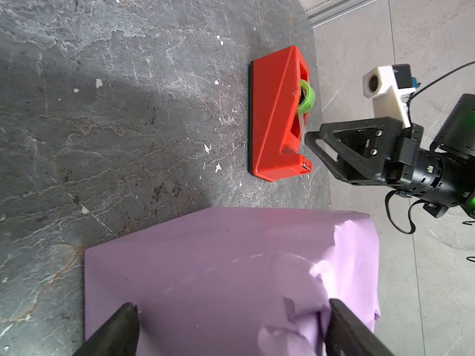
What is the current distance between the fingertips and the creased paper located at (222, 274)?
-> 17 millimeters
